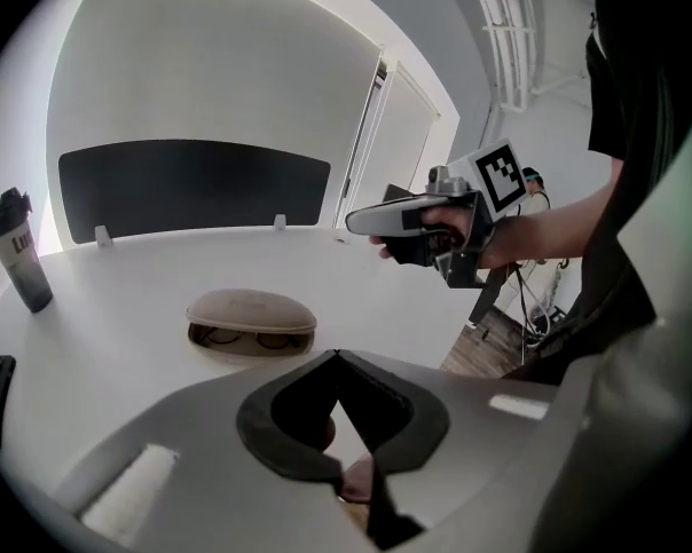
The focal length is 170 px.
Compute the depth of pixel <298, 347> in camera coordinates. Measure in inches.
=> About 8.6 inches.
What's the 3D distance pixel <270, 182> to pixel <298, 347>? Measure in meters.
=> About 0.469 meters.
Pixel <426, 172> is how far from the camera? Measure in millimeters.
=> About 1323 millimeters.
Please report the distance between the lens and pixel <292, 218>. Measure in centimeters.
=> About 56.9 centimeters.
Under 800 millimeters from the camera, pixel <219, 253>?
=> Yes.
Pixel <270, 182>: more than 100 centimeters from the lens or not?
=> No.
